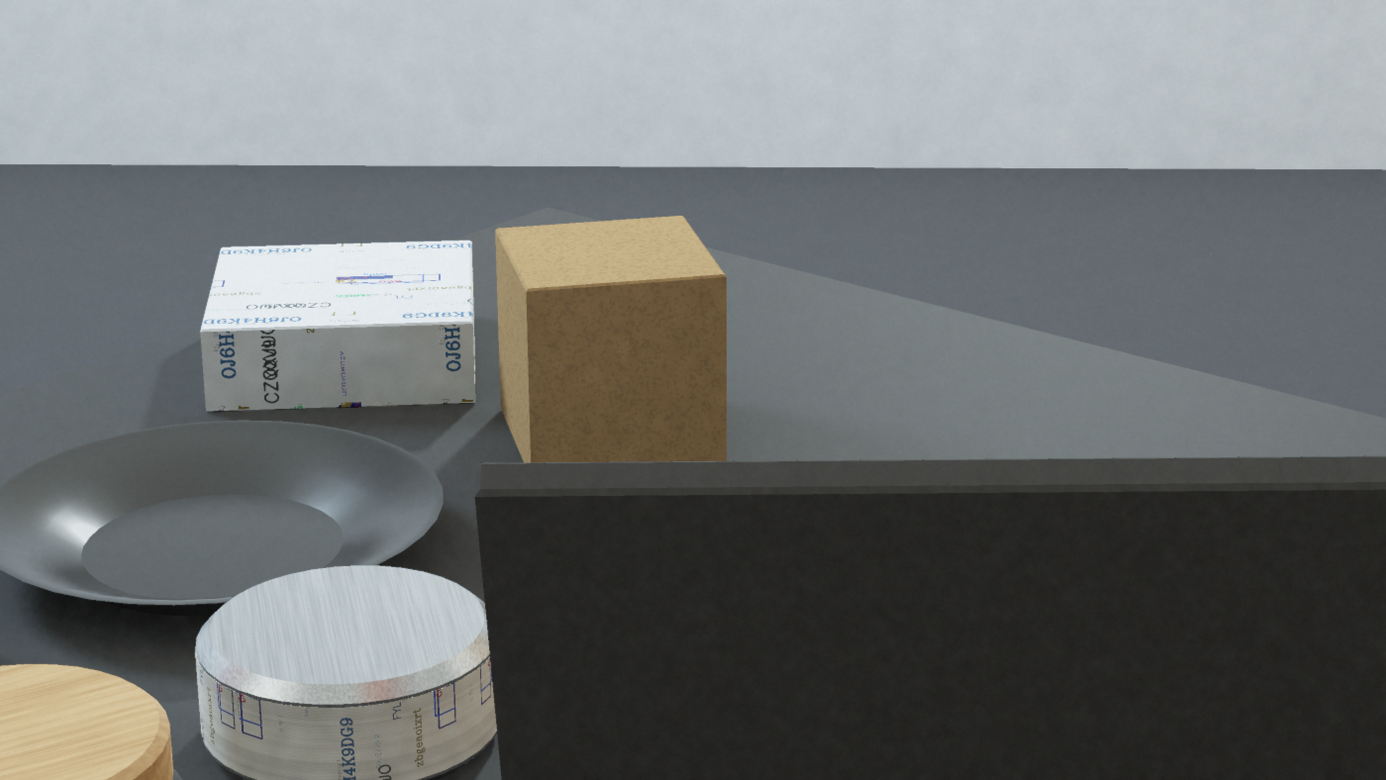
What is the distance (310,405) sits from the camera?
1049 mm

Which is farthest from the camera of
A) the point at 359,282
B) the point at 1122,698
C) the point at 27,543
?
the point at 359,282

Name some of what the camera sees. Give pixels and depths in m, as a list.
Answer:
- plate (210, 512): 0.951 m

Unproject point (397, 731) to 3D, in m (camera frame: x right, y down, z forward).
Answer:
(-0.080, 0.092, 0.768)

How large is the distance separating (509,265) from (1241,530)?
19.45 inches

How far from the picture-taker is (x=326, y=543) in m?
0.927

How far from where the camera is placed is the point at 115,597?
857 mm

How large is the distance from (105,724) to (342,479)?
1.186 ft

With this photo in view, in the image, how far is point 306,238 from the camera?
3.966 metres

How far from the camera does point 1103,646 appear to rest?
565 mm

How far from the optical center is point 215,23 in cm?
422.6

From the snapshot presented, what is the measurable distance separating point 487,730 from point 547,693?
8.81 inches

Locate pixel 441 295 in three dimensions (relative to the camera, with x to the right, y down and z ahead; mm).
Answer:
(-95, -36, 1070)

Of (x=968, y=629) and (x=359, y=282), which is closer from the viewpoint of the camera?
(x=968, y=629)

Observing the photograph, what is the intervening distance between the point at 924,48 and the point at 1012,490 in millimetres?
3729

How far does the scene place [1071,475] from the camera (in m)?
0.528

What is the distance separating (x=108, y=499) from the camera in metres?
0.952

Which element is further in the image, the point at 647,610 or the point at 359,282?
the point at 359,282
